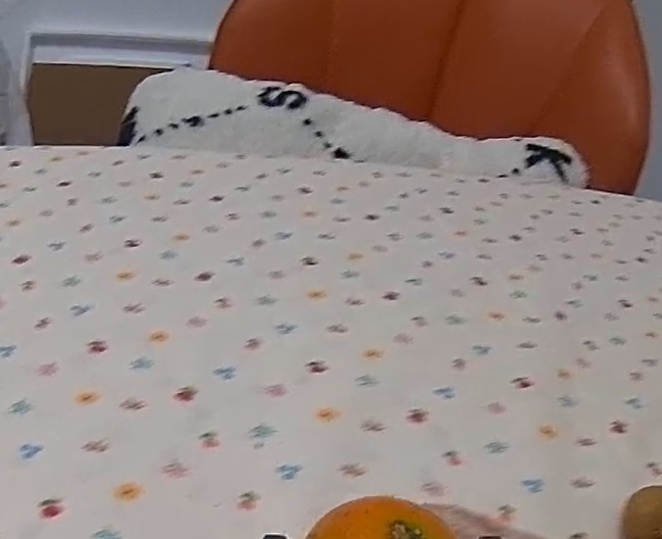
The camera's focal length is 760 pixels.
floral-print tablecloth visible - yes
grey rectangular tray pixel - not in this picture
